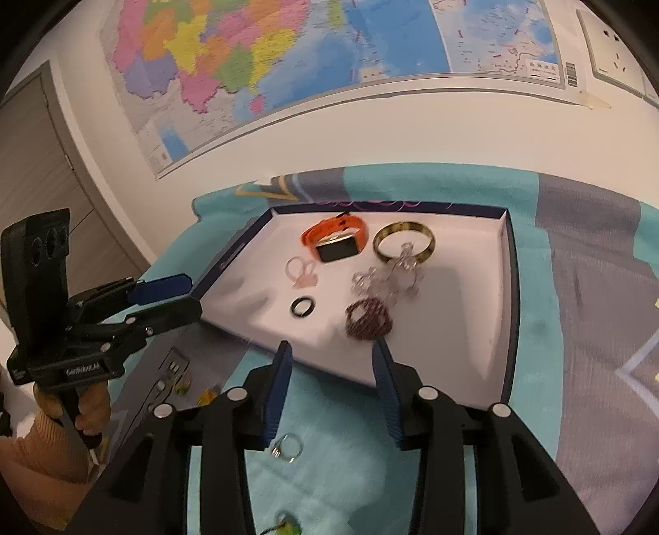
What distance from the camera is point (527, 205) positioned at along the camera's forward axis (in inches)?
8.43

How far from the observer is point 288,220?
337 millimetres

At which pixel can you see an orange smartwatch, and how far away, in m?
(336,239), 0.243 m

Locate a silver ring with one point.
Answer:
[286,447]

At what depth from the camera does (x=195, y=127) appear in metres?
0.385

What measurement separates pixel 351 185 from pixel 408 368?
28.7 cm

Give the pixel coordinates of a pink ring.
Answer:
[301,274]

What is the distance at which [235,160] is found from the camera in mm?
417

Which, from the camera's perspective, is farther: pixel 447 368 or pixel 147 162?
pixel 147 162

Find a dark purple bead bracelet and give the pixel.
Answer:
[369, 319]

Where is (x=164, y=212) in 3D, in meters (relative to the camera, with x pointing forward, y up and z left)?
(0.738, 0.260, 0.598)

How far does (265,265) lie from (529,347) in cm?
27.8

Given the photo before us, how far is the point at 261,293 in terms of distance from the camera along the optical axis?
26.1cm

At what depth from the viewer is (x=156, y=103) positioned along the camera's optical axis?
362 mm

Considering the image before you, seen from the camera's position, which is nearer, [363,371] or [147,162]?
[363,371]

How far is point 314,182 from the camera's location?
13.94 inches

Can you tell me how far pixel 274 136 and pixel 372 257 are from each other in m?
0.266

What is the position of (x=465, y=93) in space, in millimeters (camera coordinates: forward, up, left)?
(184, 206, -145)

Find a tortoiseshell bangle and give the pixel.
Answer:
[405, 246]

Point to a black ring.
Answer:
(303, 308)

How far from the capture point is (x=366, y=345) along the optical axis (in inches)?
7.17

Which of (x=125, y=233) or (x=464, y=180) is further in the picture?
(x=125, y=233)

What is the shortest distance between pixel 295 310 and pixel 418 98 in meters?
0.269
